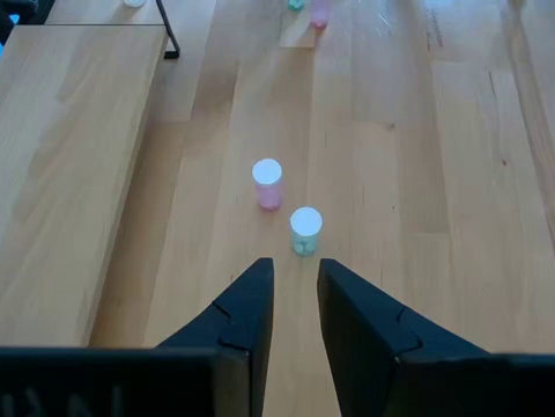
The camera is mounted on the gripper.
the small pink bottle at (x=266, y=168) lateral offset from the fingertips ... left by 0.8 centimeters
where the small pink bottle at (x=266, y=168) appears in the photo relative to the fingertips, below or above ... above
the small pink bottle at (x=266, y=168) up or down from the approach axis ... down
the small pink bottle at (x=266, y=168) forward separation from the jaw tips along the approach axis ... 23.4 centimeters
